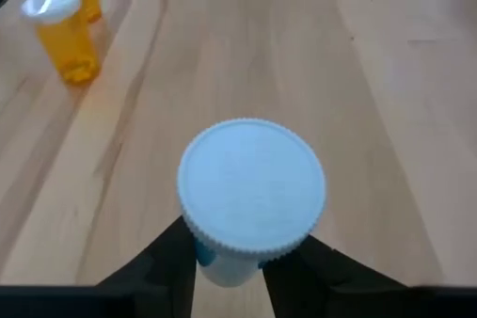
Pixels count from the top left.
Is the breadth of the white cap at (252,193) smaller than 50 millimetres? Yes.
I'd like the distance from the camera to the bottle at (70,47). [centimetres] 25 centimetres.
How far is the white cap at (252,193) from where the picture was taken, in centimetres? 5 centimetres.
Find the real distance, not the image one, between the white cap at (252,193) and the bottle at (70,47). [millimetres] 254 millimetres.
